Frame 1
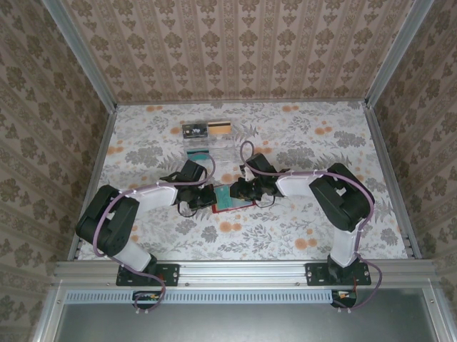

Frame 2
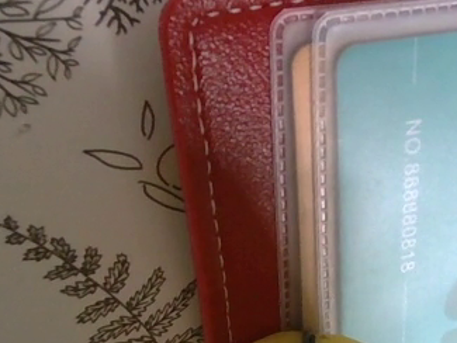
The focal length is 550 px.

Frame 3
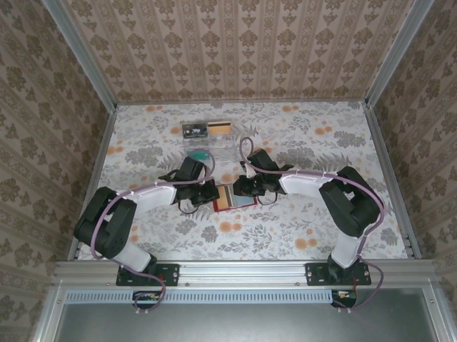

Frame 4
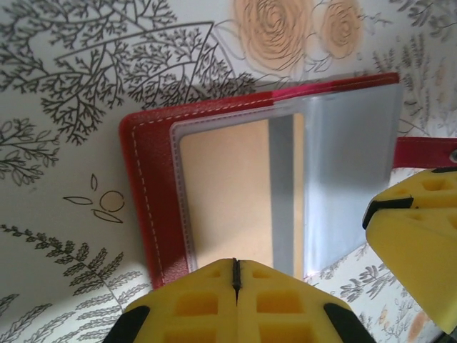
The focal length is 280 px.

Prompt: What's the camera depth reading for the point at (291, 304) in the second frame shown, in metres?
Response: 0.089 metres

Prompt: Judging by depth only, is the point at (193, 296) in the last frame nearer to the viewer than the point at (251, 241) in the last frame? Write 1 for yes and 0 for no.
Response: 1

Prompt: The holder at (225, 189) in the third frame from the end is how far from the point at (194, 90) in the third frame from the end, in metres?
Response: 0.015 metres

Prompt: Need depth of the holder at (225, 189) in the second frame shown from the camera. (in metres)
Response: 0.078 metres

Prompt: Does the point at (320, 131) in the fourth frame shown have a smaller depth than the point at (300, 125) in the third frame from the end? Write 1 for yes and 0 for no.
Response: 0

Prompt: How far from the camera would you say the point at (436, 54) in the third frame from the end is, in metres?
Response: 0.075 metres

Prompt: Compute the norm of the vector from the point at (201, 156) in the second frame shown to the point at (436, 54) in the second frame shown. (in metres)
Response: 0.036 metres

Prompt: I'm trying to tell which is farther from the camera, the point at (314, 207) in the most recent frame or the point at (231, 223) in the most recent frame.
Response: the point at (314, 207) in the most recent frame

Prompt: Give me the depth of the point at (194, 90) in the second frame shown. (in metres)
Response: 0.072 metres

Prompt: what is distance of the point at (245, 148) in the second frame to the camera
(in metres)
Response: 0.076 metres

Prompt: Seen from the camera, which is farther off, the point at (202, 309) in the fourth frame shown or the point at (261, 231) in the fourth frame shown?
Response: the point at (261, 231) in the fourth frame shown

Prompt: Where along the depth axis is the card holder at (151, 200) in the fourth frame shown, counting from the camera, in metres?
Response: 0.092 metres

